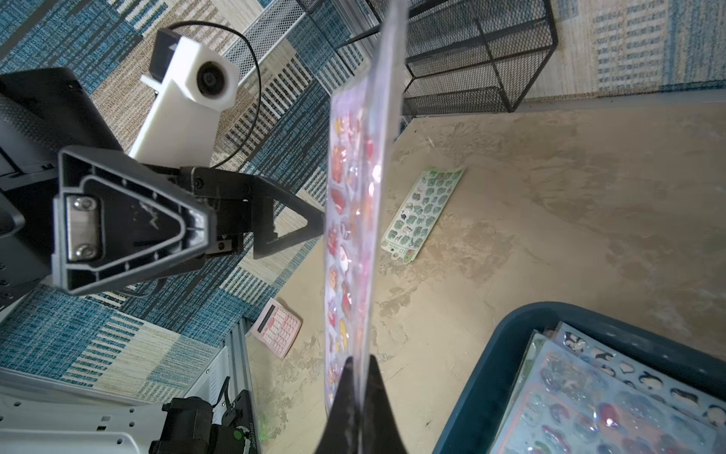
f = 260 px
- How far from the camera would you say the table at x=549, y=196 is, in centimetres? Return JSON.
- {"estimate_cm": 34.4}
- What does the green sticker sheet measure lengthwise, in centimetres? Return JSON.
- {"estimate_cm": 19.2}
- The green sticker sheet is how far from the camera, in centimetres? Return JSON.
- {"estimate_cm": 48.0}
